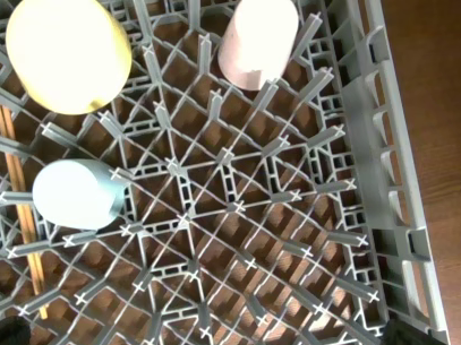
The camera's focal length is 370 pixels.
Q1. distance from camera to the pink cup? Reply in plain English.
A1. Estimated at 335 mm.

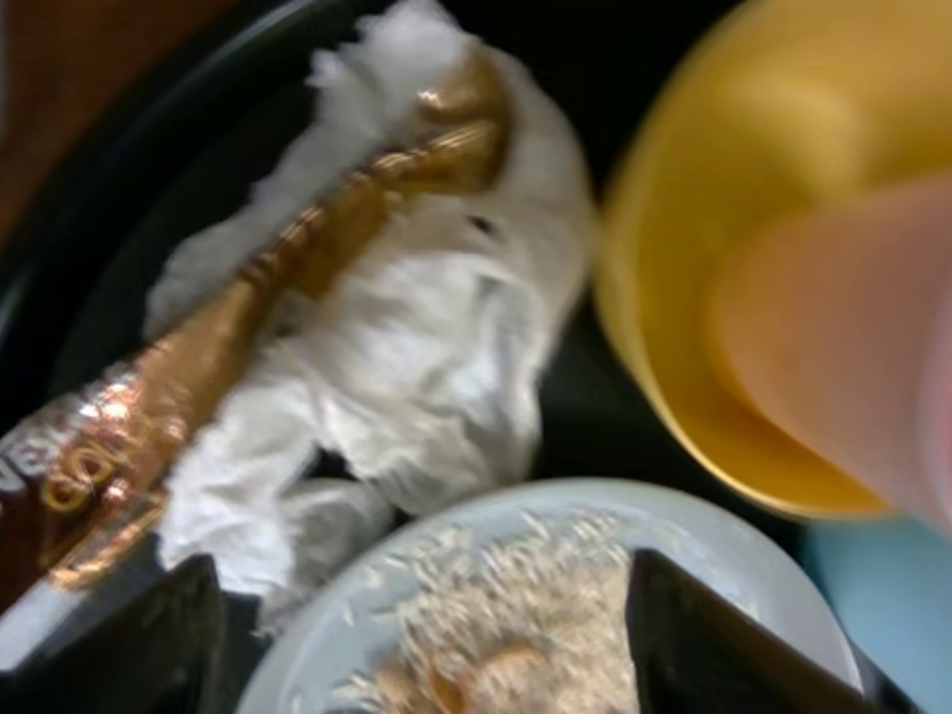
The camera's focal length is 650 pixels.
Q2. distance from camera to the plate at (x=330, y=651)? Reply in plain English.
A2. Estimated at 175 mm.

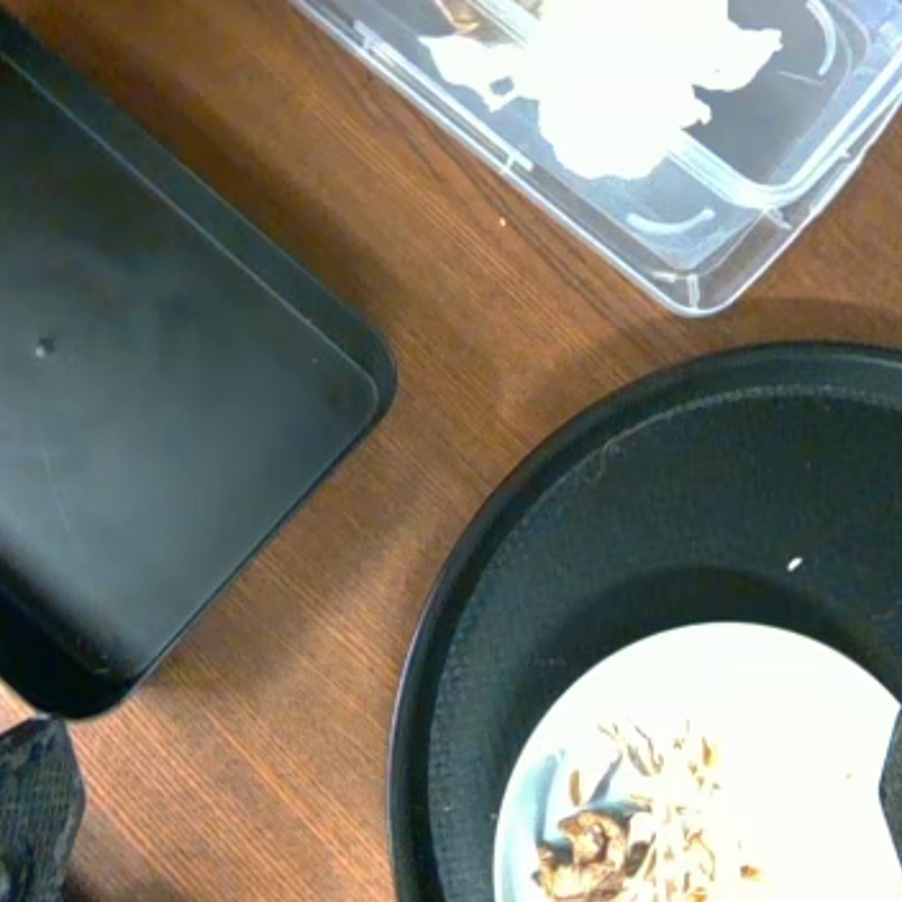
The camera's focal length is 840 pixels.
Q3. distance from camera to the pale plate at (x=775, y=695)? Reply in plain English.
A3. Estimated at 346 mm.

